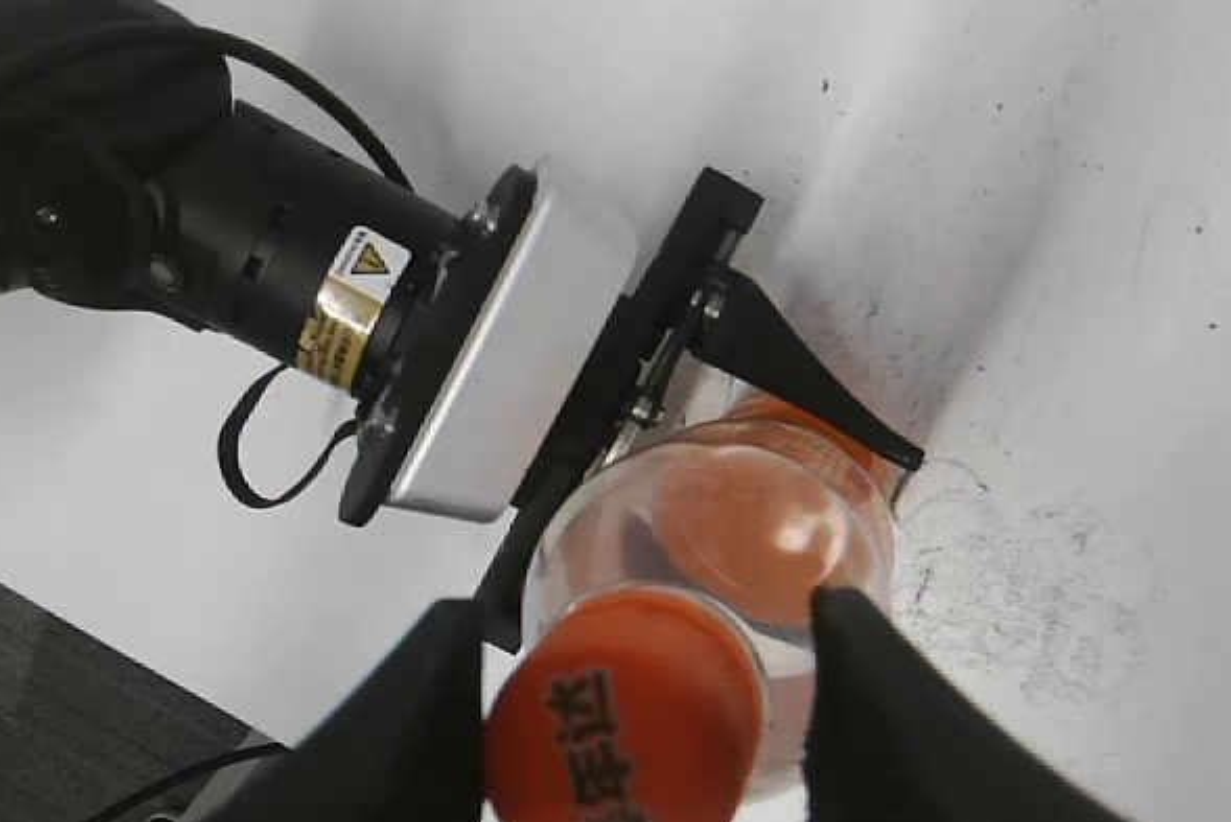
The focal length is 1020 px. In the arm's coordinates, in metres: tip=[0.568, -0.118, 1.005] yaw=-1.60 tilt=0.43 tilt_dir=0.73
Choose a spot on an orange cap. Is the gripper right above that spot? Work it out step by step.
Orange cap: pixel (621, 764)
Spot straight below the gripper: (647, 679)
Error right in the image ≈ 0.003 m
Error up in the image ≈ -0.002 m
Image right, in the arm's axes = (cos(yaw), sin(yaw)) = (cos(-1.60), sin(-1.60)) = (-0.029, -1.000)
Image up, in the arm's axes = (-sin(yaw), cos(yaw)) = (1.000, -0.029)
Move = error right × image right + error up × image up = 0.003 × (-0.029, -1.000) + (-0.002) × (1.000, -0.029) = (-0.002, -0.003) m
New position = tip + move = (0.568, -0.118) + (-0.002, -0.003) = (0.566, -0.121) m
Distance to move = √((-0.002)² + (-0.003)²) = 0.004 m
Lined up (within 0.02 m)? 0.004 < 0.02, so yes
